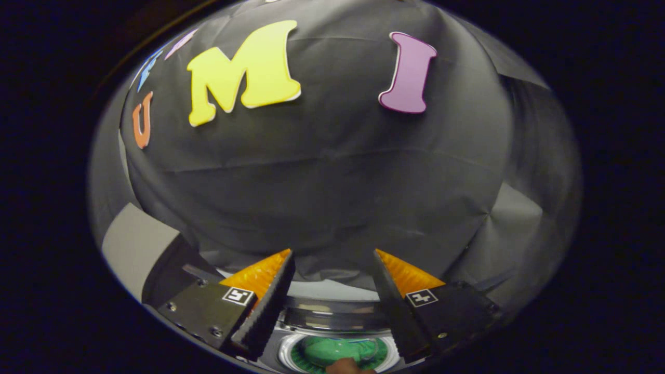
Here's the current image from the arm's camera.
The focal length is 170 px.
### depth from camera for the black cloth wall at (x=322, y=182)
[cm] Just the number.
48.8

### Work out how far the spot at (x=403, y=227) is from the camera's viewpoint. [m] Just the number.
0.581

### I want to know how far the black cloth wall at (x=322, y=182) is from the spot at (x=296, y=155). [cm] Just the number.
11.9

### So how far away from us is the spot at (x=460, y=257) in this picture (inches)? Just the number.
18.2

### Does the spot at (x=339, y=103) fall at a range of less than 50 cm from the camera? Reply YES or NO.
YES

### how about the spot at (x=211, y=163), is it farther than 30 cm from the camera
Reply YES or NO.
YES

